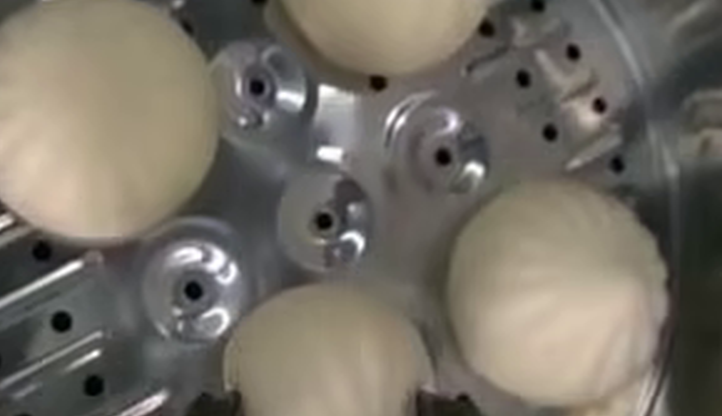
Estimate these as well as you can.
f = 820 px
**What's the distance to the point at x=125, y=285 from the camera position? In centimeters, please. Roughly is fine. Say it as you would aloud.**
twenty-six centimetres

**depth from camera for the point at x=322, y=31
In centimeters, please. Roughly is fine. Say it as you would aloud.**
twenty-seven centimetres

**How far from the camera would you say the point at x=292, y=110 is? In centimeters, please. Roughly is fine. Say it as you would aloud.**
twenty-eight centimetres

